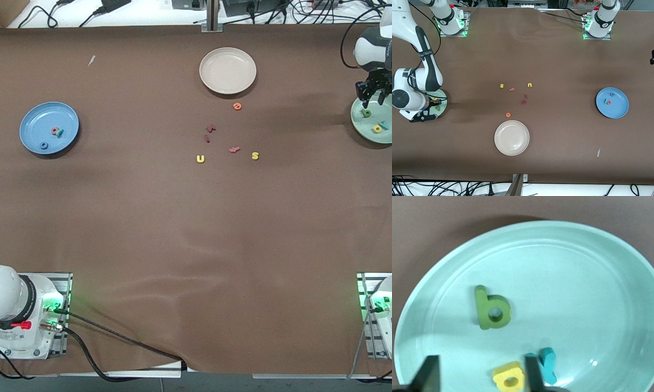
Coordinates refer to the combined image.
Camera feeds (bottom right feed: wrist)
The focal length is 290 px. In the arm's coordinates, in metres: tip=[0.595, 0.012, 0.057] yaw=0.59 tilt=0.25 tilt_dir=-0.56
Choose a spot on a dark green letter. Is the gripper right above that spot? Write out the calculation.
Dark green letter: at (491, 308)
Spot straight below the gripper: (479, 326)
Error right in the image ≈ 0.009 m
Error up in the image ≈ 0.012 m
Image right, in the arm's axes = (cos(yaw), sin(yaw)) = (cos(0.59), sin(0.59)) = (0.831, 0.556)
Image up, in the arm's axes = (-sin(yaw), cos(yaw)) = (-0.556, 0.831)
Move = error right * image right + error up * image up = 0.009 * (0.831, 0.556) + 0.012 * (-0.556, 0.831) = (0.001, 0.015) m
Target = tip + move = (0.595, 0.012) + (0.001, 0.015) = (0.596, 0.027) m
Length of the move = sqrt(0.001^2 + 0.015^2) = 0.015 m
Lined up (within 0.02 m)? 0.015 < 0.02, so yes
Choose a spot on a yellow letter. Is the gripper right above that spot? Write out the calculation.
Yellow letter: at (508, 377)
Spot straight below the gripper: (479, 326)
Error right in the image ≈ 0.021 m
Error up in the image ≈ -0.050 m
Image right, in the arm's axes = (cos(yaw), sin(yaw)) = (cos(0.59), sin(0.59)) = (0.831, 0.556)
Image up, in the arm's axes = (-sin(yaw), cos(yaw)) = (-0.556, 0.831)
Move = error right * image right + error up * image up = 0.021 * (0.831, 0.556) + (-0.050) * (-0.556, 0.831) = (0.045, -0.030) m
Target = tip + move = (0.595, 0.012) + (0.045, -0.030) = (0.640, -0.018) m
Length of the move = sqrt(0.045^2 + (-0.030)^2) = 0.054 m
Lined up (within 0.02 m)? 0.054 >= 0.02, so no
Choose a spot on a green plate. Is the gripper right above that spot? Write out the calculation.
Green plate: at (614, 289)
Spot straight below the gripper: (479, 326)
Error right in the image ≈ 0.100 m
Error up in the image ≈ 0.022 m
Image right, in the arm's axes = (cos(yaw), sin(yaw)) = (cos(0.59), sin(0.59)) = (0.831, 0.556)
Image up, in the arm's axes = (-sin(yaw), cos(yaw)) = (-0.556, 0.831)
Move = error right * image right + error up * image up = 0.100 * (0.831, 0.556) + 0.022 * (-0.556, 0.831) = (0.071, 0.074) m
Target = tip + move = (0.595, 0.012) + (0.071, 0.074) = (0.666, 0.086) m
Length of the move = sqrt(0.071^2 + 0.074^2) = 0.103 m
Lined up (within 0.02 m)? 0.103 >= 0.02, so no
